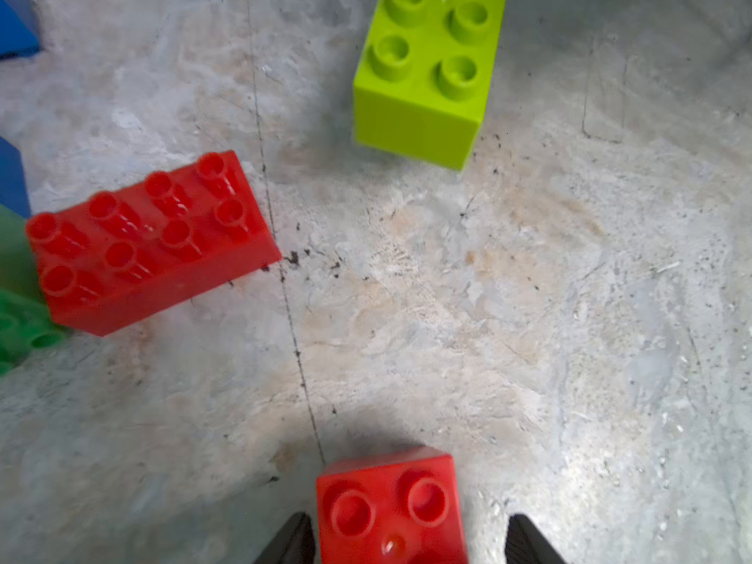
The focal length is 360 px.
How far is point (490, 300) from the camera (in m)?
0.133
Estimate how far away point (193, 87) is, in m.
0.142
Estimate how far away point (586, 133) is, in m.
0.156
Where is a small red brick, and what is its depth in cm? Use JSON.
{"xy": [394, 543], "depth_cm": 7.9}
